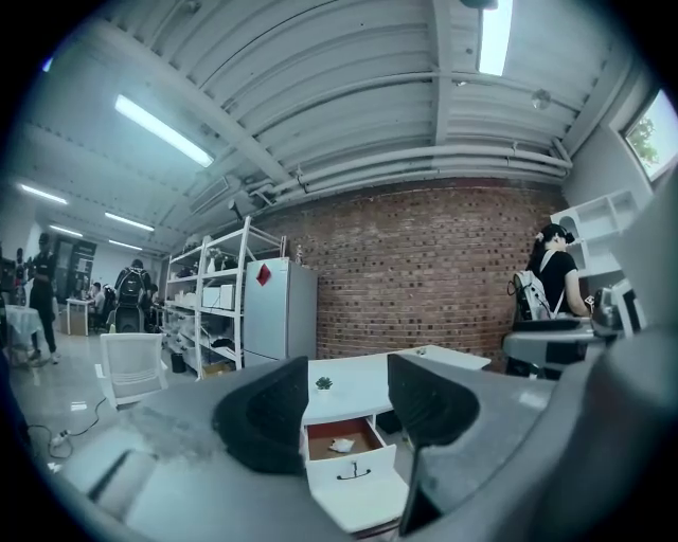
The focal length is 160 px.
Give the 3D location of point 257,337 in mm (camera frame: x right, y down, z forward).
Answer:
(-709, 542, 1193)

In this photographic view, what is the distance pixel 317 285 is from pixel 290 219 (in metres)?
1.01

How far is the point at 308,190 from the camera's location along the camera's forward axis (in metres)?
1.70

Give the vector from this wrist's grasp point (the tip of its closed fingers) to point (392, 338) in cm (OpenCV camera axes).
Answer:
(45.6, 55.7, 127.5)

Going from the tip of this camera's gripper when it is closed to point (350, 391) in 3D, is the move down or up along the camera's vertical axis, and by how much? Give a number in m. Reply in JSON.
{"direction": "down", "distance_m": 0.477}

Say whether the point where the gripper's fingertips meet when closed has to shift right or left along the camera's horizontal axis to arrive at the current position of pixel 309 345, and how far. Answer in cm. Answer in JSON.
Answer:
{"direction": "left", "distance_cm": 32.3}

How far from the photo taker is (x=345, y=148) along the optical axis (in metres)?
1.54

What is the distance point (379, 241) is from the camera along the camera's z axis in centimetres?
156.7

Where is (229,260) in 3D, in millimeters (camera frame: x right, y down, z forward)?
(-1210, -127, 1494)

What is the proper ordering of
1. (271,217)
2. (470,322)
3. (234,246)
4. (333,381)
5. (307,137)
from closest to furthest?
1. (333,381)
2. (470,322)
3. (307,137)
4. (234,246)
5. (271,217)

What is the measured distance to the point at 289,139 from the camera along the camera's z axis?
53.93 inches

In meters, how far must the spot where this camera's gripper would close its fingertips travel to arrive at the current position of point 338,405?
0.61

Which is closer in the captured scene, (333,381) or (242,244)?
(333,381)

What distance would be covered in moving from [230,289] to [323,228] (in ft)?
3.96

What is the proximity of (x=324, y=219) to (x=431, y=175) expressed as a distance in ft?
4.26

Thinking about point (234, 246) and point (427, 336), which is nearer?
point (427, 336)

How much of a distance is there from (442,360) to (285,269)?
50.98 inches

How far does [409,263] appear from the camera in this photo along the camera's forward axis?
143.9 centimetres

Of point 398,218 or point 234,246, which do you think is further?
point 234,246

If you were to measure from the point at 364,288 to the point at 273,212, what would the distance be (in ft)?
5.71

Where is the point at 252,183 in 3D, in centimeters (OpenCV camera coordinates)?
(-122.9, -122.3, 184.4)

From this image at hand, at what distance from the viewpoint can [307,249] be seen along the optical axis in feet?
6.07

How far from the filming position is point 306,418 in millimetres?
426

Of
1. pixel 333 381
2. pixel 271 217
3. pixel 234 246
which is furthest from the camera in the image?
pixel 271 217

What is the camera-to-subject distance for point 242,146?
3.929 ft

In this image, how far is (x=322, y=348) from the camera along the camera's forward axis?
1592 millimetres

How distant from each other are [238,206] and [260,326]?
1840 mm
